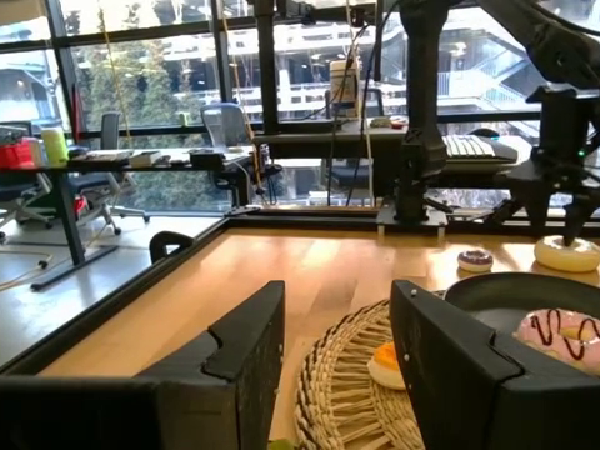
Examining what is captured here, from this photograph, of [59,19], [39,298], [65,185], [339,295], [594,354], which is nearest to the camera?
[594,354]

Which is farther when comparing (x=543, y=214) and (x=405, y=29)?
(x=405, y=29)

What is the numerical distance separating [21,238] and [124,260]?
1.548 m

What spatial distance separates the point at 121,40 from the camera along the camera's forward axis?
139.10 inches

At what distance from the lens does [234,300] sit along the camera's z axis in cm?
54.3

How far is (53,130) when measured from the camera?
2464mm

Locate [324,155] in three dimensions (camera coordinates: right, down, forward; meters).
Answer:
(0.068, -0.191, 1.119)

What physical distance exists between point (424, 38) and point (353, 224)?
345 mm

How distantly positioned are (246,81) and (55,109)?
2110 millimetres

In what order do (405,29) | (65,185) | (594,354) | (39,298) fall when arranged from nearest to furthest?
1. (594,354)
2. (405,29)
3. (39,298)
4. (65,185)

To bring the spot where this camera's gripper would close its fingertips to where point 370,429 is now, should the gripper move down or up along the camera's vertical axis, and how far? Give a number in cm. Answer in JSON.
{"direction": "down", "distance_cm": 13.8}

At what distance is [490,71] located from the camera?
113.36 inches

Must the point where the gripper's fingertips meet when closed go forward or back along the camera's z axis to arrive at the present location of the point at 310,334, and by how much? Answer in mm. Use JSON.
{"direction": "forward", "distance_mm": 343}

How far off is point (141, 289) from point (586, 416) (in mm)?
599

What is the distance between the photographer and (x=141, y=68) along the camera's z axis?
3554mm

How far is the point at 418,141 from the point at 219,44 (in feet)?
9.969

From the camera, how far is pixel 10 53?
13.089 ft

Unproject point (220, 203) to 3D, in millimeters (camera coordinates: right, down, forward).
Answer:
(-726, -200, 3728)

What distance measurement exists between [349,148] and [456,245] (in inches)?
19.10

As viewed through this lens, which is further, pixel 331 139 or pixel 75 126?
pixel 75 126

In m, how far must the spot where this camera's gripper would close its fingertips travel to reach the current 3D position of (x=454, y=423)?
0.044

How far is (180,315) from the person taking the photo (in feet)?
1.672

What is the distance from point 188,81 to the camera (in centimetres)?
346.9

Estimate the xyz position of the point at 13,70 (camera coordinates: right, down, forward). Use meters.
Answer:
(-2.861, -1.540, 4.046)

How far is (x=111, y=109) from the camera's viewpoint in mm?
3758

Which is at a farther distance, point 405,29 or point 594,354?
point 405,29

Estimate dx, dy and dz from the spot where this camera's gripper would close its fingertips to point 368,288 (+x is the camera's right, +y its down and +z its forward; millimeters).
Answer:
(82, 66, 443)
